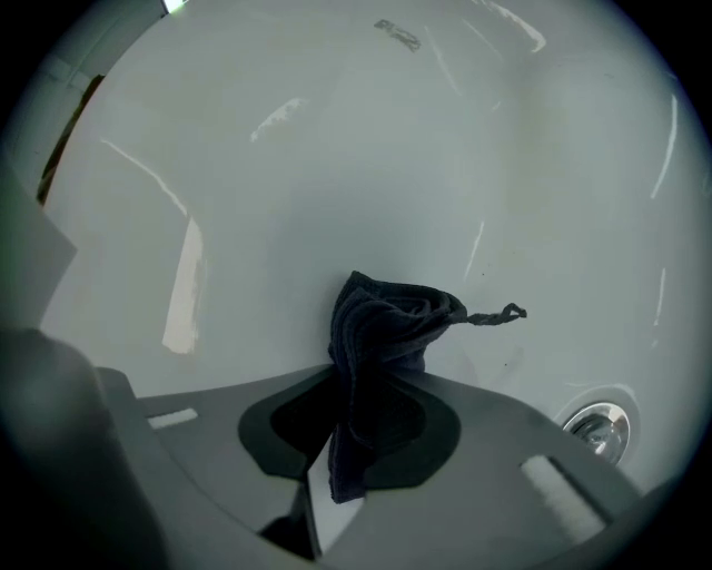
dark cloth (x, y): (382, 334)
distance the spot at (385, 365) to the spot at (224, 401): 9 centimetres
